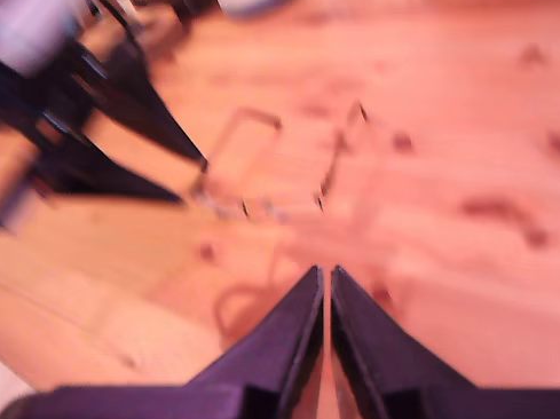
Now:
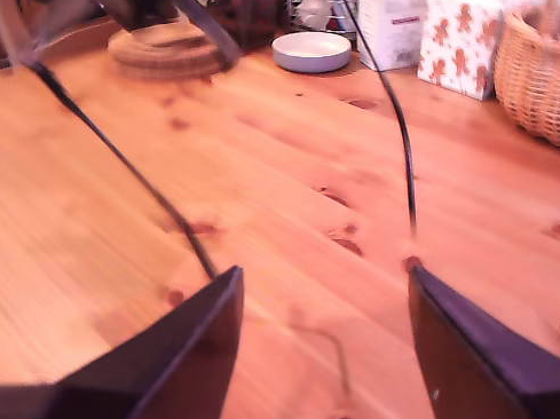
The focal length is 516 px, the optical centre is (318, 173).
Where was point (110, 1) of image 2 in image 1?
moved
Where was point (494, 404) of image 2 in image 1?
on the gripper
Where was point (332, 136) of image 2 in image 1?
[299, 61]
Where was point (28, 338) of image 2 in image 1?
[99, 329]
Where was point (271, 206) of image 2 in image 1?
[264, 145]
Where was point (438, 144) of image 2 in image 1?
[398, 27]
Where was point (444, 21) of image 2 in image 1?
out of view
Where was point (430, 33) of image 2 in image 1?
out of view
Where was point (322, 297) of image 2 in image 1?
[331, 201]
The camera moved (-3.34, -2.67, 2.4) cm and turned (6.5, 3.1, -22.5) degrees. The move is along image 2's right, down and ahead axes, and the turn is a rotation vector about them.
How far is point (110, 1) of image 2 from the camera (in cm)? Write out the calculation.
In image 1: it moved, so can't triangulate
Depth ~ 24.6 cm
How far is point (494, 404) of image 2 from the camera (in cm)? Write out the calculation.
In image 1: it moves with the camera, so can't triangulate
Depth ~ 8.4 cm
